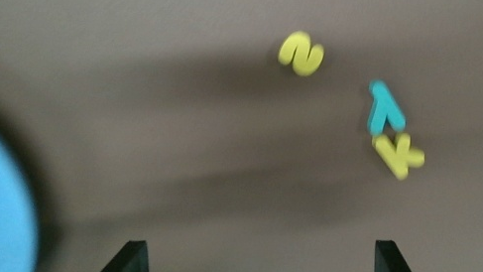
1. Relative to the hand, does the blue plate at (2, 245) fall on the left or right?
I'd say left.
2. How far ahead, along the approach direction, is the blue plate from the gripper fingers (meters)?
That'd be 0.050 m.
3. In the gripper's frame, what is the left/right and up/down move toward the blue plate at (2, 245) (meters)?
Move the gripper 0.151 m left and 0.023 m down.
